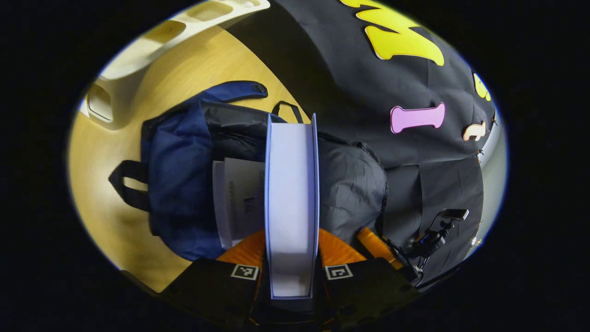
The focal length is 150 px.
| more remote of the point at <287, 182> and the point at <376, 151> | point at <376, 151> |
| more remote of the book at <291, 193> and the blue schoolbag at <175, 184> | blue schoolbag |
| more remote of the point at <254, 88> and the point at <346, 244> | point at <254, 88> |
| more remote of the point at <396, 130> and the point at <201, 185> | point at <396, 130> |
